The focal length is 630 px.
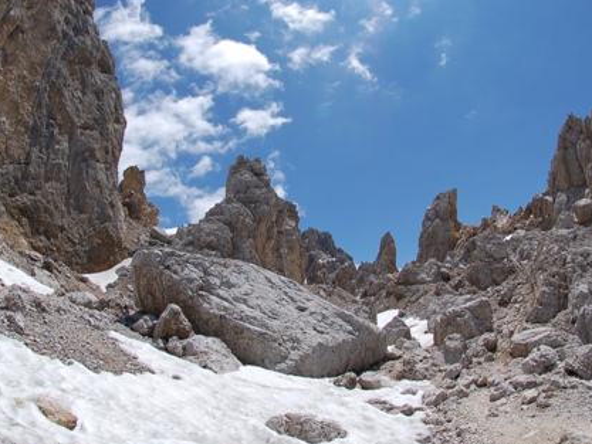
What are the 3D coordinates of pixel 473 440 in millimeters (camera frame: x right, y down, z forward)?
(4273, 5253, 15184)

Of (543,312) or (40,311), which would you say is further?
(543,312)

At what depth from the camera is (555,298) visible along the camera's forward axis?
2741 centimetres

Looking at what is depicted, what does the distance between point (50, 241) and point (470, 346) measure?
42.2 m

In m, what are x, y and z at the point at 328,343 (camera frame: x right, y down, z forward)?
(1.26, 4.66, 24.13)

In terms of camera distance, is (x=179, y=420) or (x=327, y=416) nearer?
(x=179, y=420)

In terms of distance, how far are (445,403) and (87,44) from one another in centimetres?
5762

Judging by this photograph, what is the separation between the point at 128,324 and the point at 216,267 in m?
4.51

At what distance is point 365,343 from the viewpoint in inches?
1019

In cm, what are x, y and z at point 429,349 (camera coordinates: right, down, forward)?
(600, 573, 2827)

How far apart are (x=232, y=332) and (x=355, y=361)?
5.43 meters

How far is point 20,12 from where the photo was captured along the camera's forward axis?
57.2 metres

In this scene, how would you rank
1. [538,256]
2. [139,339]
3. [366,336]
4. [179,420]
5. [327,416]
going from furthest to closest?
[538,256], [366,336], [139,339], [327,416], [179,420]

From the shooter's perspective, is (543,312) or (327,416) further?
(543,312)

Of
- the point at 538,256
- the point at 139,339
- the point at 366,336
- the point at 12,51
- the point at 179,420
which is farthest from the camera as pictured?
the point at 12,51

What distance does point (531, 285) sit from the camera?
3225 centimetres

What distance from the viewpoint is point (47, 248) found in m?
56.0

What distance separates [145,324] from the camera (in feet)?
73.8

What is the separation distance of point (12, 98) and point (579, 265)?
161ft

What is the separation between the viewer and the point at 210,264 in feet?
85.3

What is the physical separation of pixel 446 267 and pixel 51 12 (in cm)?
4501

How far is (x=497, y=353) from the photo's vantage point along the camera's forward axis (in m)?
25.0

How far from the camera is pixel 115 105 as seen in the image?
220 ft
